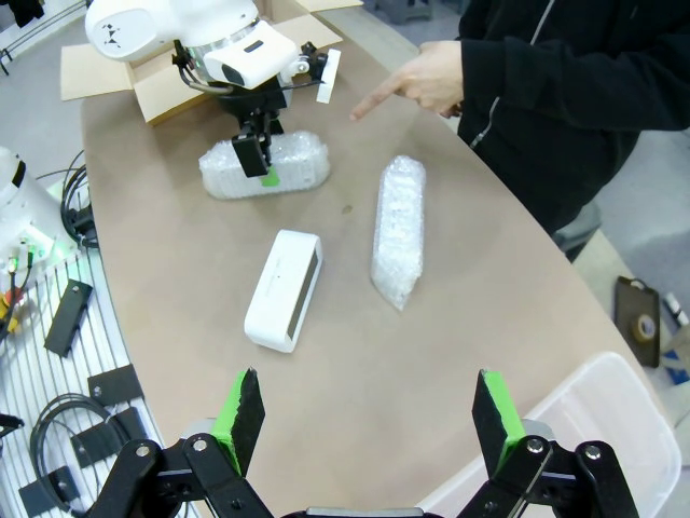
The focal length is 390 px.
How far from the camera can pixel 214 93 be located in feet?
1.25

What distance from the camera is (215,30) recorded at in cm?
31.5

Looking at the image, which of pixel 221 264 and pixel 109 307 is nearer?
pixel 221 264

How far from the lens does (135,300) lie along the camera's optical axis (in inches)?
19.31

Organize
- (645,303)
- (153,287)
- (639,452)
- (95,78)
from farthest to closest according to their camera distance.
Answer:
(645,303) → (95,78) → (153,287) → (639,452)

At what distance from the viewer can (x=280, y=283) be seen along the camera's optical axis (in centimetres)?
42.4

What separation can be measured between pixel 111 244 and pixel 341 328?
0.37 m

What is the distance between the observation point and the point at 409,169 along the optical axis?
1.577ft

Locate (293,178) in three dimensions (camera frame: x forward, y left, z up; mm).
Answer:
(530, 71, 123)

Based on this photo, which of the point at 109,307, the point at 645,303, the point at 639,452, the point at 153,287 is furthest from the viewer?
the point at 645,303

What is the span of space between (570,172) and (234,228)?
0.52m

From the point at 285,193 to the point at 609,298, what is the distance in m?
1.62

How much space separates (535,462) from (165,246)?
546 millimetres

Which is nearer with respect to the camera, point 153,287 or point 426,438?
point 426,438

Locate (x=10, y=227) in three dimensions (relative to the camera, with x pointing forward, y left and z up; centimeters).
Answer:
(56.1, 65.4, 7.9)

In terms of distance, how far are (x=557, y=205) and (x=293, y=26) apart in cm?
56.1

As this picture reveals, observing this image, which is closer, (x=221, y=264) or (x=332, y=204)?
(x=221, y=264)

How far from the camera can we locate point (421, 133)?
0.62 meters

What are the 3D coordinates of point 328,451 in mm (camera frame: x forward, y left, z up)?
(412, 19, -209)

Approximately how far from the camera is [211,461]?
0.09m

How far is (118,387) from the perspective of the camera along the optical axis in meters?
0.56

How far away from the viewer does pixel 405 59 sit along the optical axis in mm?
2089

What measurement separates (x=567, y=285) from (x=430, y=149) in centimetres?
30.1
